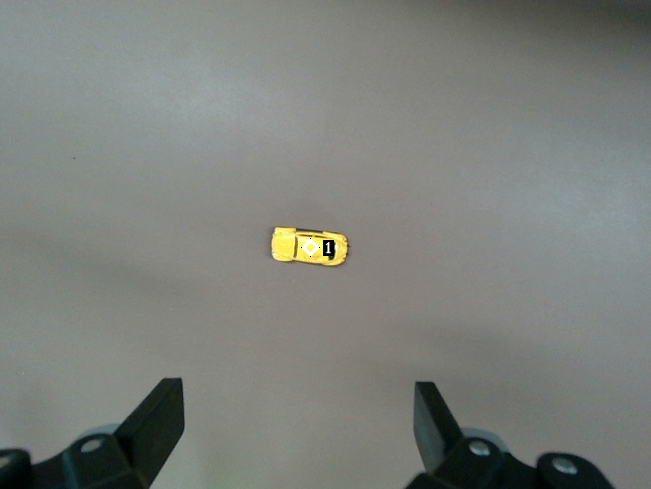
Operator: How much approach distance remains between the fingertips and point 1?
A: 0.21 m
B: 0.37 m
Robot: B
